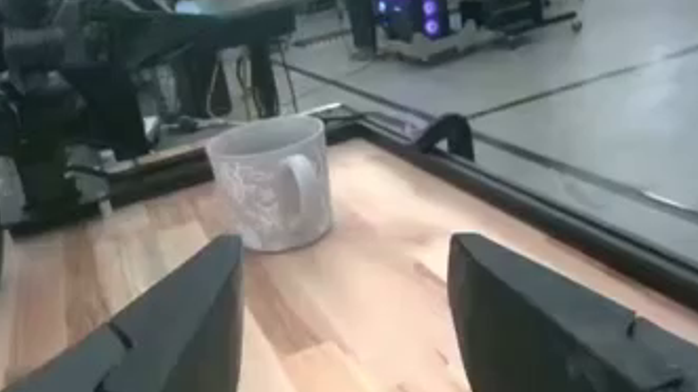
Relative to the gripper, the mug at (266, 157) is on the left.
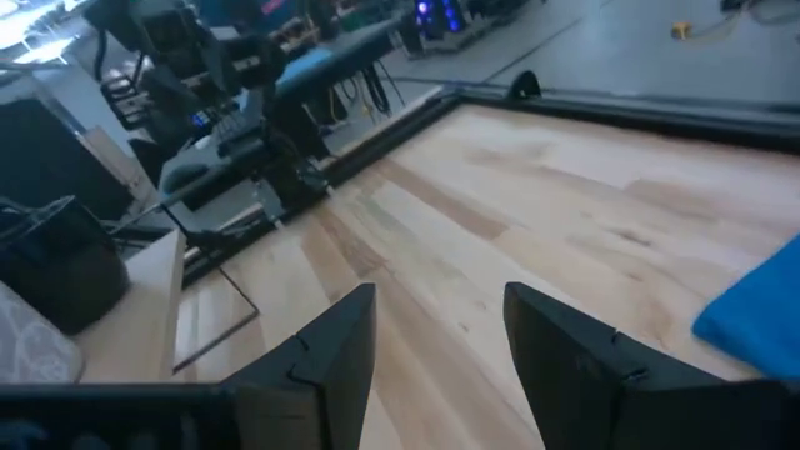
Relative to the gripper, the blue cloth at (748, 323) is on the right.
